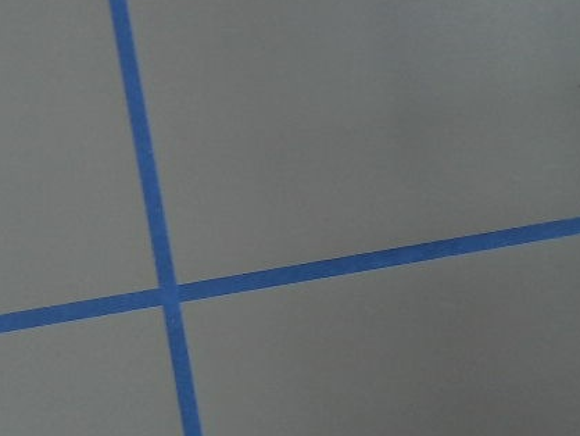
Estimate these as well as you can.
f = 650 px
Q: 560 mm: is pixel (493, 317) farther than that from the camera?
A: No.
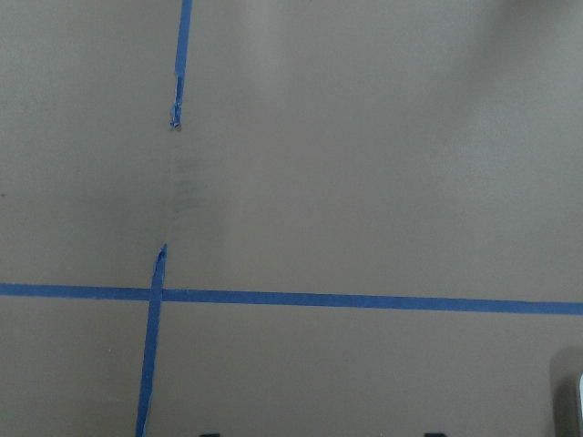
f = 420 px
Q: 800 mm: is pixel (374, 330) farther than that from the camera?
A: No.
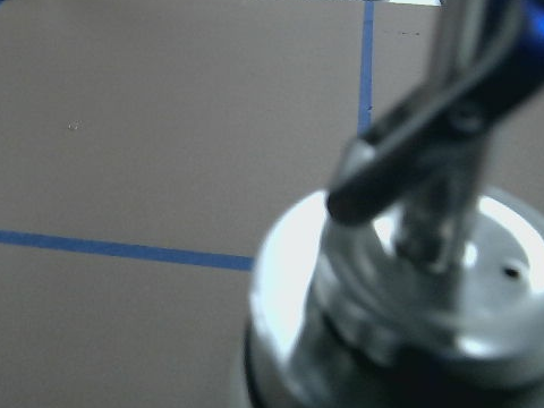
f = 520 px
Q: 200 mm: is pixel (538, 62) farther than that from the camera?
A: No.
